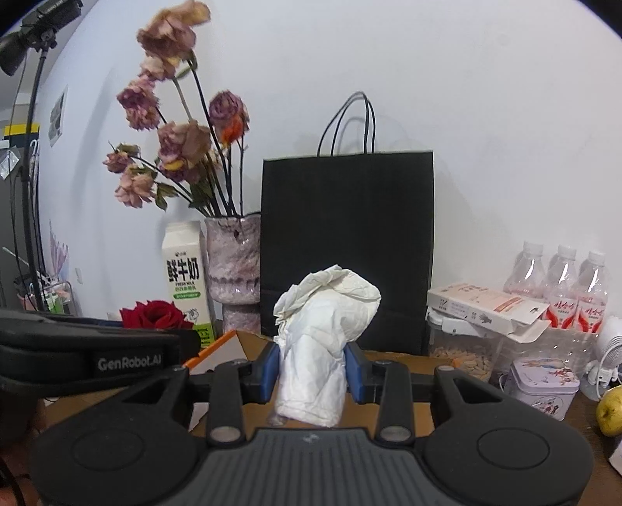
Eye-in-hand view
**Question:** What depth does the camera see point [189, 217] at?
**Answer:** 26 inches

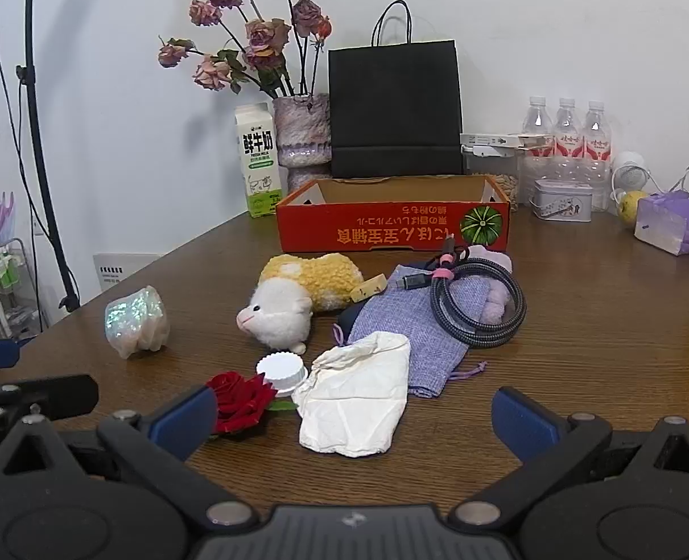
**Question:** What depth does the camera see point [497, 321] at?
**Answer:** 14 inches

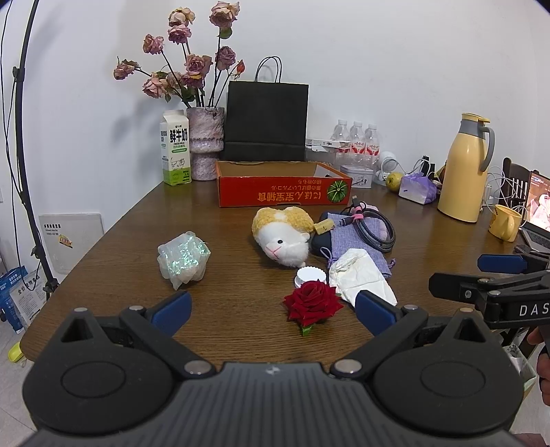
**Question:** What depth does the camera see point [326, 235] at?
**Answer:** 16 inches

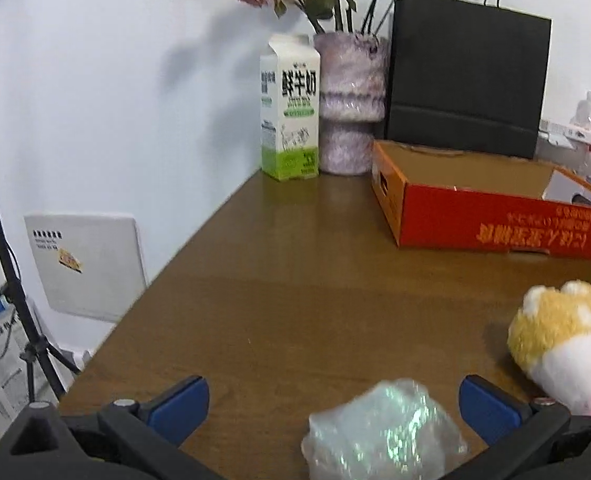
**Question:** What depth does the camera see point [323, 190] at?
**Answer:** 23 inches

